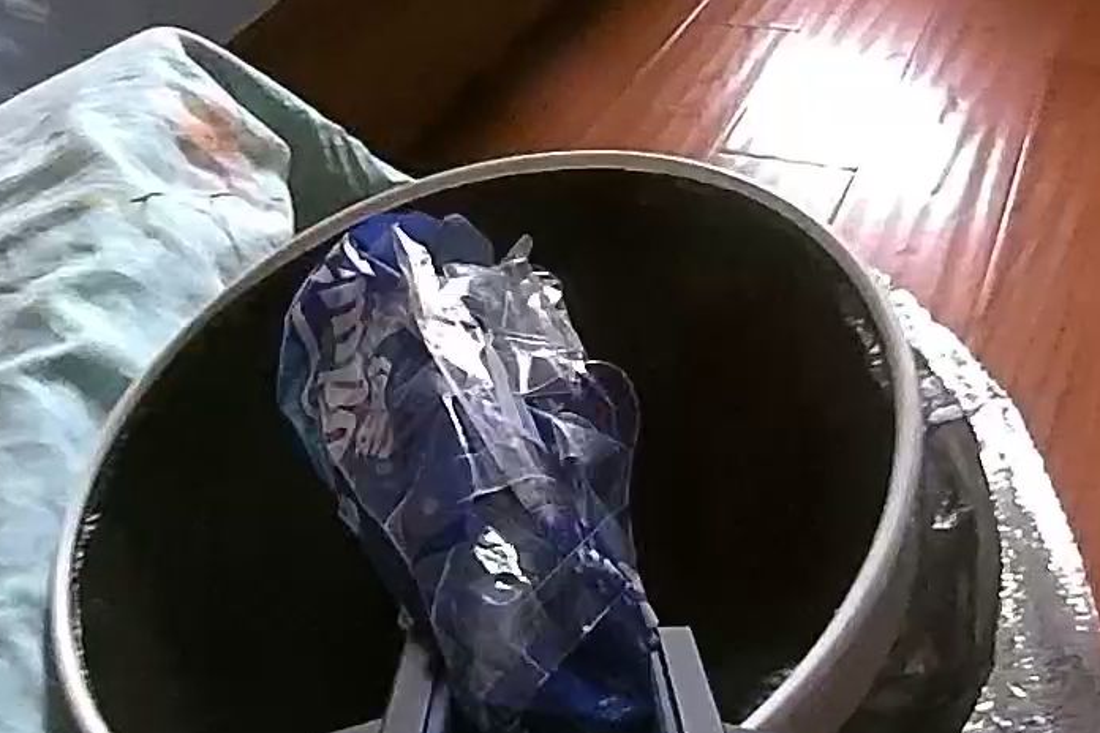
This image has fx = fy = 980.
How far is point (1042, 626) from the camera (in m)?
0.370
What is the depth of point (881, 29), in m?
1.152
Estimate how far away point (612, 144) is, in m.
1.116
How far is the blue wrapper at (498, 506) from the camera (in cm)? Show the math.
True span: about 4.2 cm
Opposite edges: (383, 578), (635, 421)
Span in pixels = sqrt((635 - 383)^2 + (578 - 421)^2) = 297 px
Depth = focal length * true span / span in pixels = 980 * 4.2 / 297 = 13.9 cm
